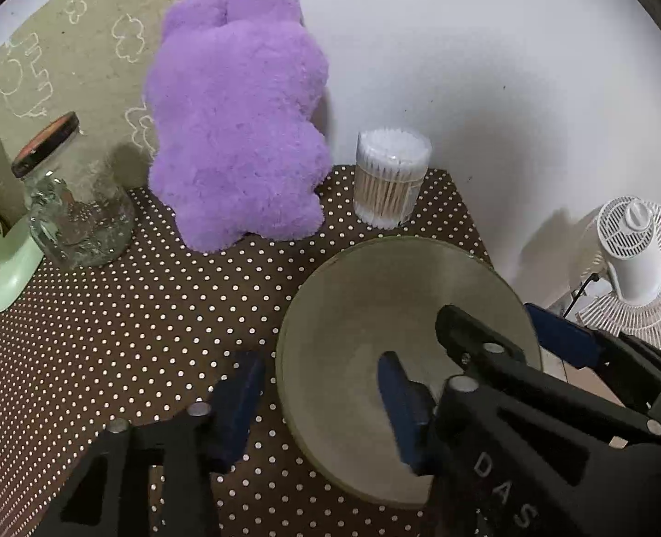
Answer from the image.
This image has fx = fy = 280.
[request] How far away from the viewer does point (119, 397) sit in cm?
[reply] It's roughly 14.5cm from the lens.
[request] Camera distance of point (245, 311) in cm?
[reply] Close to 18.9cm.
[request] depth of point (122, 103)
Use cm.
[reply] 19.2cm, roughly.
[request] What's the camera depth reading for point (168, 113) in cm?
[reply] Around 14.5cm.
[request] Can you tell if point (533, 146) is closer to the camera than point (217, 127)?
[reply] nope
